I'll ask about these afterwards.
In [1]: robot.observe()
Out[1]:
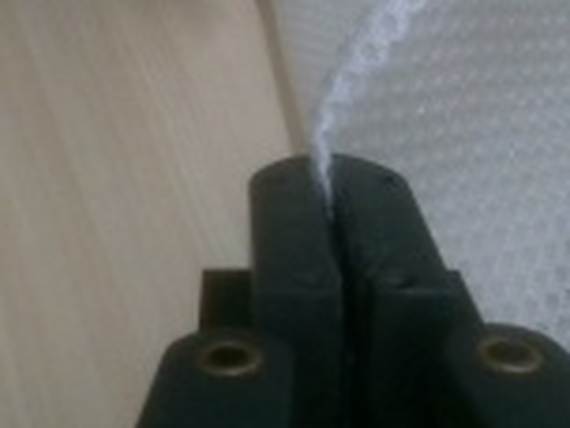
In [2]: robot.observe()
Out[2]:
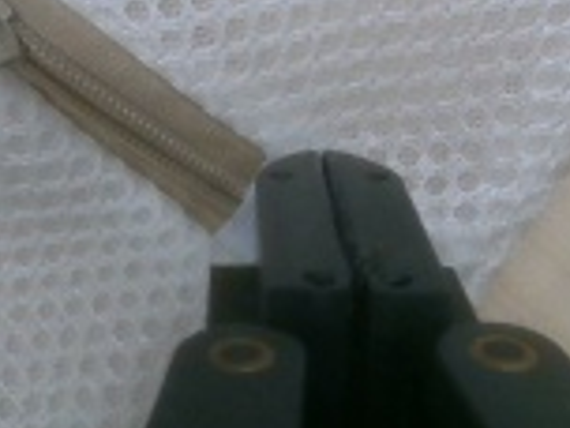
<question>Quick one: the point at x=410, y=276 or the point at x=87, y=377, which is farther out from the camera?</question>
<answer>point at x=87, y=377</answer>
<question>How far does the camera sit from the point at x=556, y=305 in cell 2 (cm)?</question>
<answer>11.3</answer>
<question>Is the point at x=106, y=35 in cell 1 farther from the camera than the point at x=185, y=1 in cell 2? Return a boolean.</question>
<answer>True</answer>
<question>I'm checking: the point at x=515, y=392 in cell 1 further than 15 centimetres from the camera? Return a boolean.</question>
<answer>False</answer>
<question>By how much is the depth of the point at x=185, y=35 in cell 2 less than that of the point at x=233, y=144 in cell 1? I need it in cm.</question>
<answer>13.3</answer>
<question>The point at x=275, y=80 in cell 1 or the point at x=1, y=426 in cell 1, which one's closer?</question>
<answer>point at x=1, y=426 in cell 1</answer>
